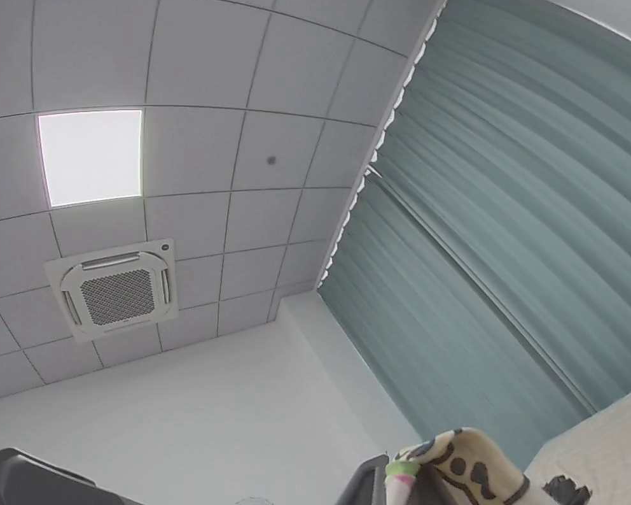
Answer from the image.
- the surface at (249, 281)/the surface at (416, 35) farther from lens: The surface at (249, 281).
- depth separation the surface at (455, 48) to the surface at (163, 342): 1.13 m.
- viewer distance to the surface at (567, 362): 1.54 m.
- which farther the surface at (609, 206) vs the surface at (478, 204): The surface at (478, 204).
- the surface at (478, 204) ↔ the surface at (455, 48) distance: 1.12 m.
